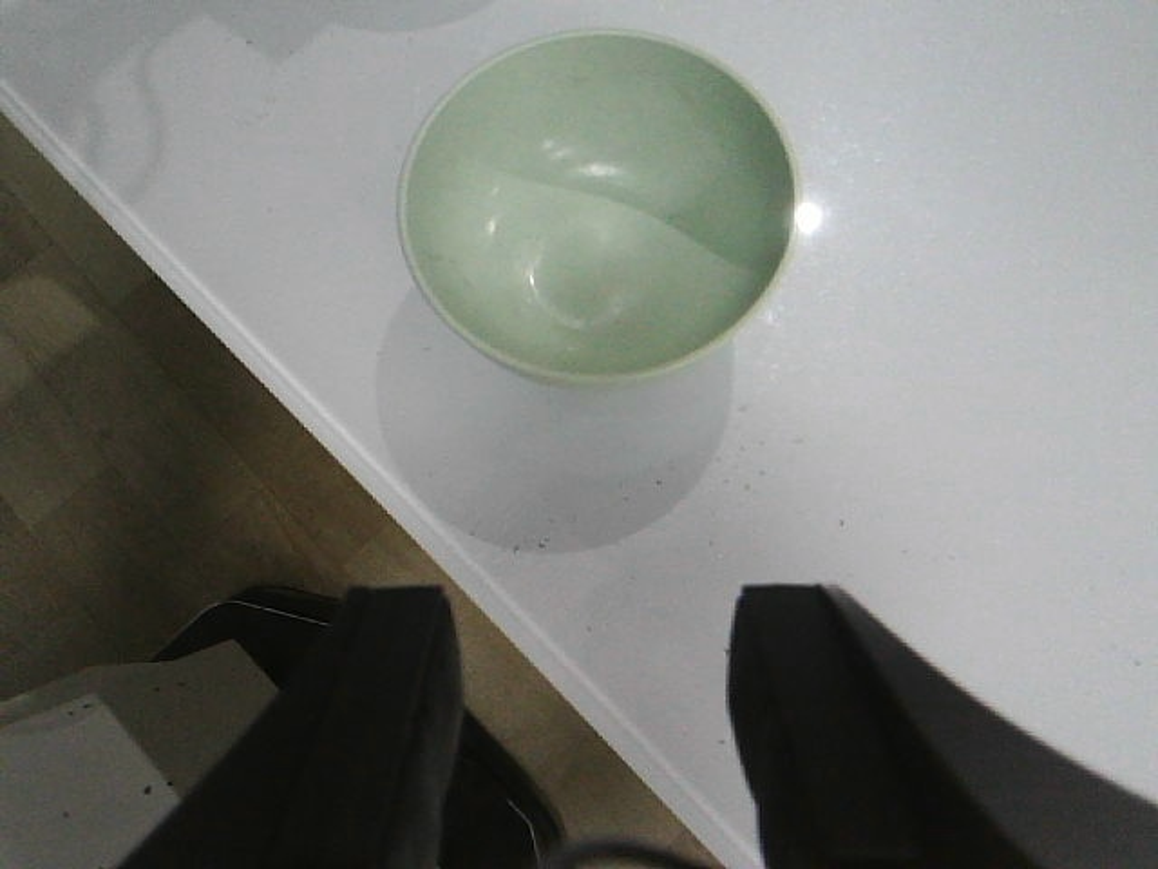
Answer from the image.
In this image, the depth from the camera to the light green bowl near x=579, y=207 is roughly thirty-six centimetres.
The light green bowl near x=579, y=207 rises six centimetres from the table.
